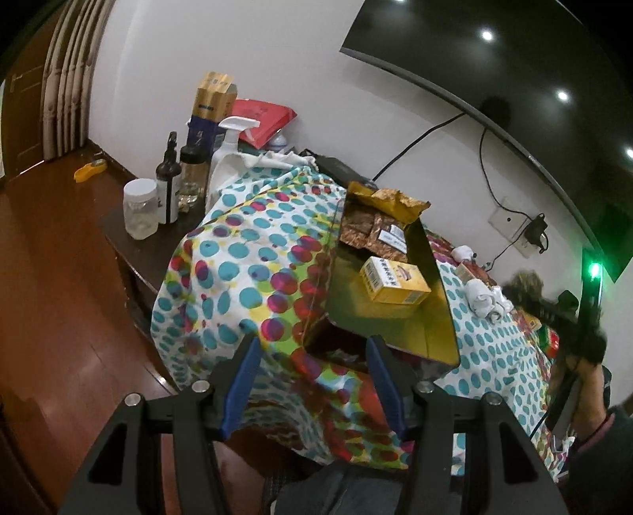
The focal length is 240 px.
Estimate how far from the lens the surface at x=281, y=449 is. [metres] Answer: 0.603 m
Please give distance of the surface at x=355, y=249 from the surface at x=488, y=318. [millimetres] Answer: 323 mm
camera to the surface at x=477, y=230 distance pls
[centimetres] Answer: 52.7 cm
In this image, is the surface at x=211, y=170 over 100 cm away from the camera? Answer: No
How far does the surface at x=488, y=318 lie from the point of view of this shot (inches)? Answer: 15.6 in
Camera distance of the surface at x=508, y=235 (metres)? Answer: 0.482 m
